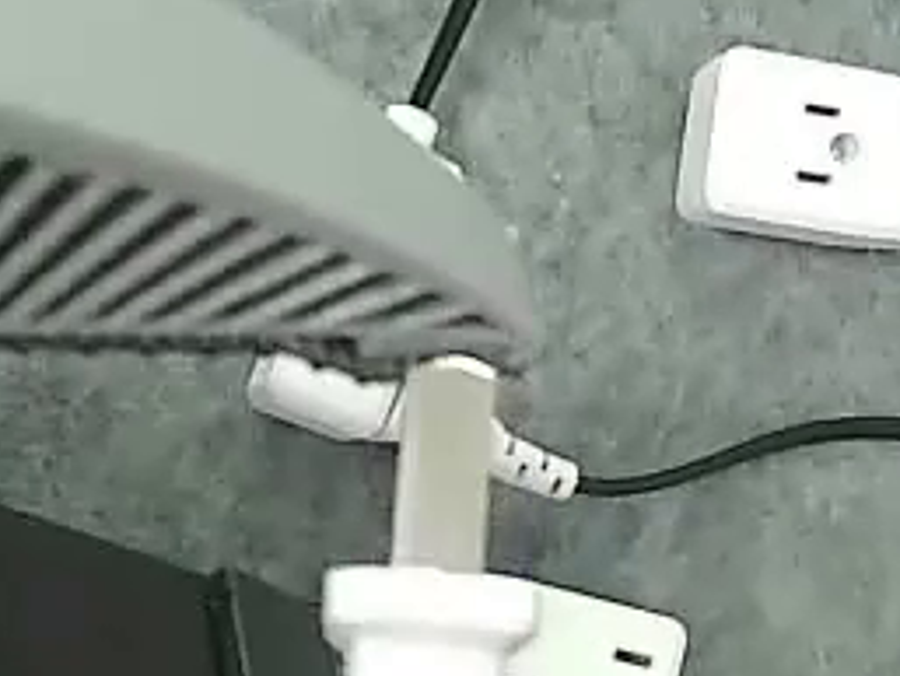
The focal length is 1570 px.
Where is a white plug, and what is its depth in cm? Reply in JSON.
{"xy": [807, 148], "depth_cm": 28.5}
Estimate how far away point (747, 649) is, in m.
0.307
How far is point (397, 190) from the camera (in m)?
0.109
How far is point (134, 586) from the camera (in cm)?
15.1
